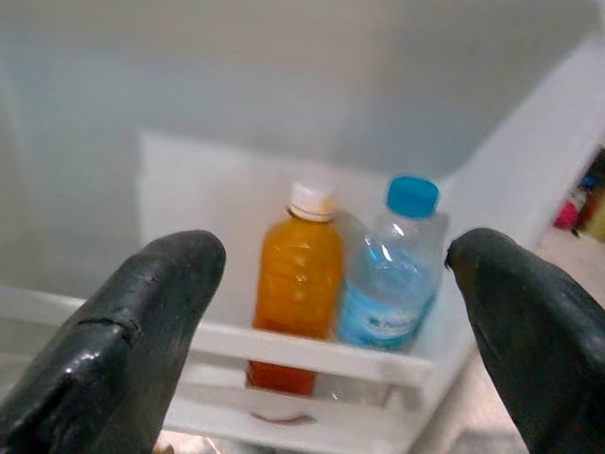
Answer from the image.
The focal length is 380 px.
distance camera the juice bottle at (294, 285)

24.0 centimeters.

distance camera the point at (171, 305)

7.1 centimeters.

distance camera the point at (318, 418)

27.8 centimeters.

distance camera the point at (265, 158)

25.9 centimeters.

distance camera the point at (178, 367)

7.8 centimeters.

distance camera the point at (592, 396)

5.7 centimeters.

